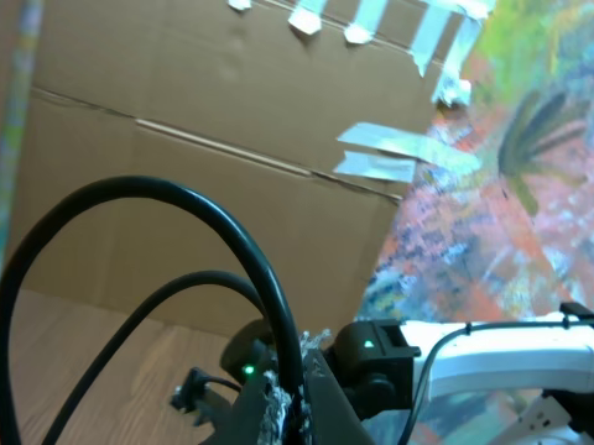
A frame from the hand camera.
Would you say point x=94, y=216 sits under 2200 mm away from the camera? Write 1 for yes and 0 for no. 1
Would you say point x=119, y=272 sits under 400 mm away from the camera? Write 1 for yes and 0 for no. 0
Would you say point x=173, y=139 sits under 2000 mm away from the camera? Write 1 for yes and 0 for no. 1
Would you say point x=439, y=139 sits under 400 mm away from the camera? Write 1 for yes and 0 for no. 0
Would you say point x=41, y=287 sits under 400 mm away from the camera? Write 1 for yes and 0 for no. 0
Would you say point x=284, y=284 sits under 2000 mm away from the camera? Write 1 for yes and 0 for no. 1
